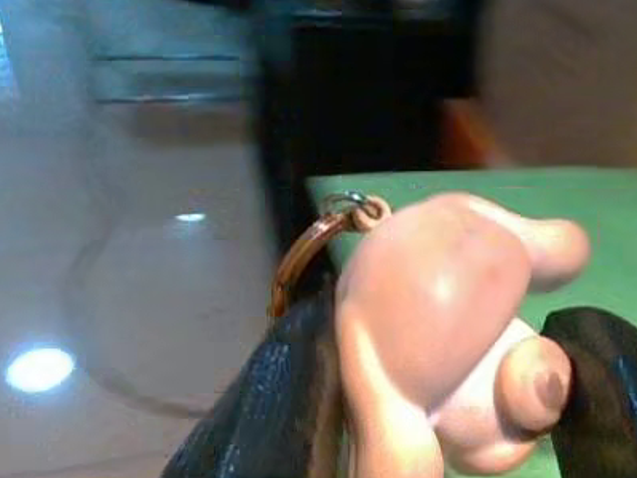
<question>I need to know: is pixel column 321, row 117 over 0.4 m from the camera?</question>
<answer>Yes.</answer>
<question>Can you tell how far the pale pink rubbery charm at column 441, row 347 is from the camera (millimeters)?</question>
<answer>81</answer>
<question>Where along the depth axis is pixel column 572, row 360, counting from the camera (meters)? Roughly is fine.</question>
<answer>0.08</answer>
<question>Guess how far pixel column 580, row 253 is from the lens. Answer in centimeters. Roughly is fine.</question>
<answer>9</answer>
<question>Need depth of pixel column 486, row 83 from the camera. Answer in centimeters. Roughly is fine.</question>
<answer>86</answer>
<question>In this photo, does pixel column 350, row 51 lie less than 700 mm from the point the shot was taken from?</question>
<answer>No.</answer>
